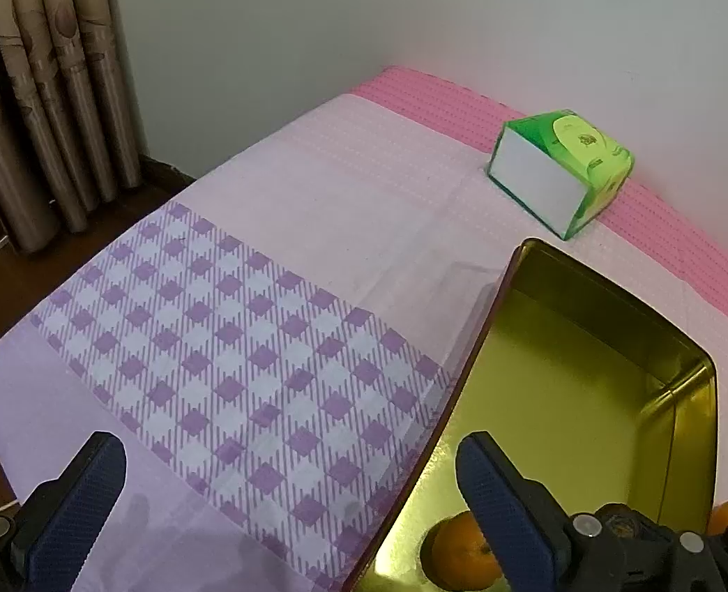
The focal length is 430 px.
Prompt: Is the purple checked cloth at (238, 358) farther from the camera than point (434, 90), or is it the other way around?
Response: Point (434, 90) lies farther out.

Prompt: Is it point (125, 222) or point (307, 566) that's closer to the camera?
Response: Point (307, 566) is closer.

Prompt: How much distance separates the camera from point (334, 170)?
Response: 13.4 inches, roughly.

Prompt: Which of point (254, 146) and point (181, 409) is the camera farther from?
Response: Point (254, 146) is further away.

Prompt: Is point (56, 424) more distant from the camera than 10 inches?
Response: no

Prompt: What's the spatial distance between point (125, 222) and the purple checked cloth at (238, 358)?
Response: 37.2 inches or so.

